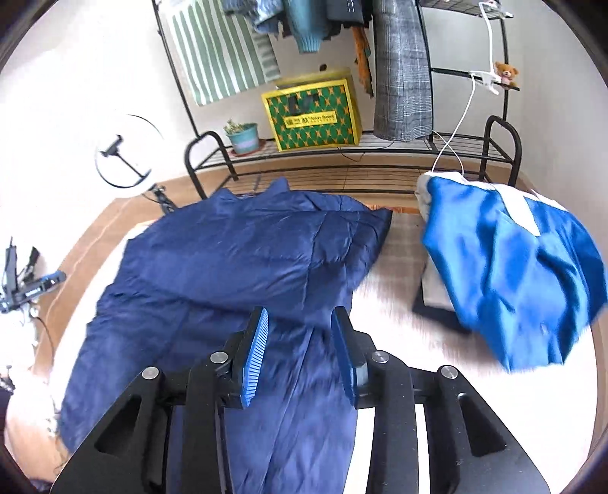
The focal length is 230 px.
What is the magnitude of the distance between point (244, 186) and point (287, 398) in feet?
3.721

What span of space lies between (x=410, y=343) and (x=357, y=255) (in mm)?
124

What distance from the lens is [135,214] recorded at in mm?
1423

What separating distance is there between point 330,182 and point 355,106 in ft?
1.268

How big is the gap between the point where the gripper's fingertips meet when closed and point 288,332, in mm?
127

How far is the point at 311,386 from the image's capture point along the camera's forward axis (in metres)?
0.194

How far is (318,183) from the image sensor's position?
3.386ft

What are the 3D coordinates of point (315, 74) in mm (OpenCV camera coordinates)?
(57, -648, 683)

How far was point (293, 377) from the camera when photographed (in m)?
0.206

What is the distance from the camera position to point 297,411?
18.4cm

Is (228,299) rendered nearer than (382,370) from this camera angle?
No

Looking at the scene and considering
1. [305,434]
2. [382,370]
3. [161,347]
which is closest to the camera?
[382,370]

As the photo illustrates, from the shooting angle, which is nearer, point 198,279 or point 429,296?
point 429,296

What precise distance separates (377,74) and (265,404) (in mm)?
735

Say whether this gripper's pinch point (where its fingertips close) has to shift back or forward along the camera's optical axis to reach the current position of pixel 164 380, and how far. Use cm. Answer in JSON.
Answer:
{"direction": "back", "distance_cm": 6.6}

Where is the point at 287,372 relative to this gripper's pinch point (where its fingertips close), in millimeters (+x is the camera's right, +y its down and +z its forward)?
(-13, 85, 82)

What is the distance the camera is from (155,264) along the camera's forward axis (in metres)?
0.383

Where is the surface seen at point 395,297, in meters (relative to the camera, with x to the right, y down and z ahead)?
(0.118, 0.058, 0.268)

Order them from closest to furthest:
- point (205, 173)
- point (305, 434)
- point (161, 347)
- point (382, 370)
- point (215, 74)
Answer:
point (382, 370), point (305, 434), point (161, 347), point (215, 74), point (205, 173)

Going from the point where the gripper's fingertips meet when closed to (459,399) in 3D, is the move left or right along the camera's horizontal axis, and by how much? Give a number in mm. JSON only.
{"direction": "right", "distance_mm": 52}

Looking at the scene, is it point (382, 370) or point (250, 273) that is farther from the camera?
point (250, 273)

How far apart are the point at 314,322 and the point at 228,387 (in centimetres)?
16.9

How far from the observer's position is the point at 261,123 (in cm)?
108.2

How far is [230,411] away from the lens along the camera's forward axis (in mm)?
190

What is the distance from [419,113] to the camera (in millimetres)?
543

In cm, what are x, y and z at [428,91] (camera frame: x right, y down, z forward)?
(39.2, -48.9, 51.2)

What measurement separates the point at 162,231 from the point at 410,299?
50.9cm
